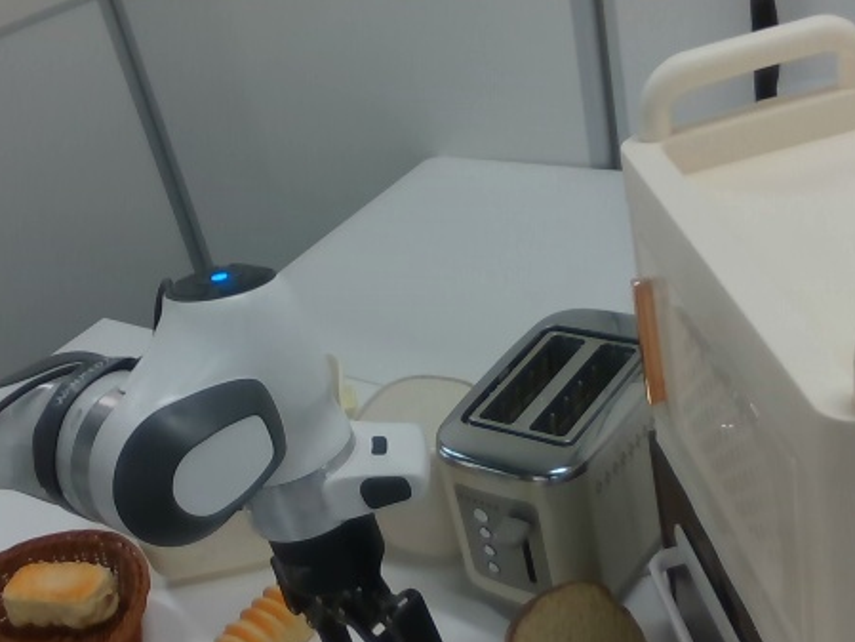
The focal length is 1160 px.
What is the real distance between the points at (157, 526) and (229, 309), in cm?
13.1
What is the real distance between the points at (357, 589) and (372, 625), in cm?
4.0
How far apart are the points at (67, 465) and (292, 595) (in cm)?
25.8
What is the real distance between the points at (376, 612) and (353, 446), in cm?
12.1
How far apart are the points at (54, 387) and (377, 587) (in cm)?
25.6
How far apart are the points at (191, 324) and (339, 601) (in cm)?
25.1
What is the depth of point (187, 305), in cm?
67.7
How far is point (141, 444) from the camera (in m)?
0.641
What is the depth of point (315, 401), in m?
0.722
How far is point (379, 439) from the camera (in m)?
0.770
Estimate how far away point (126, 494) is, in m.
0.643
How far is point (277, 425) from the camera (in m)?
0.702
